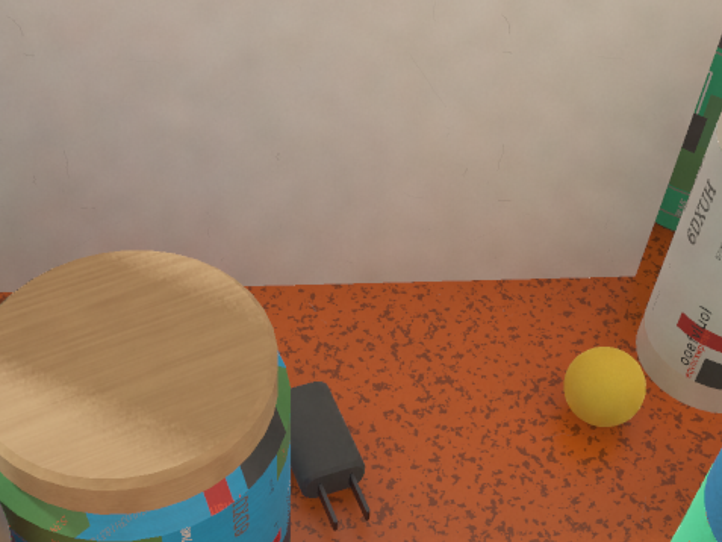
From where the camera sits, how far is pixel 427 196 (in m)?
0.445

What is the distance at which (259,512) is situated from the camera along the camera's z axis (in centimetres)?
28.8

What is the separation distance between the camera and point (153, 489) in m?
0.254

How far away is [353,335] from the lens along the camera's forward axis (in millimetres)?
459

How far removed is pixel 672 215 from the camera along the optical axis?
1.645 ft

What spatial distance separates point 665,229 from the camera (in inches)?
20.29

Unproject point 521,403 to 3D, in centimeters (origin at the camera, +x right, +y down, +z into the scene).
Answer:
(6.6, 5.5, 43.8)

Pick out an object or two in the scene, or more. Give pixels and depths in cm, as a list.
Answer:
- plug [323,448]: 39.7 cm
- jar [141,467]: 25.4 cm

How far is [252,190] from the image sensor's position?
0.435 m

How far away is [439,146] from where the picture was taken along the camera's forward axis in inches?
16.78

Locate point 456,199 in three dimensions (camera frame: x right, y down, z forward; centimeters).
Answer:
(4.0, -3.0, 44.8)
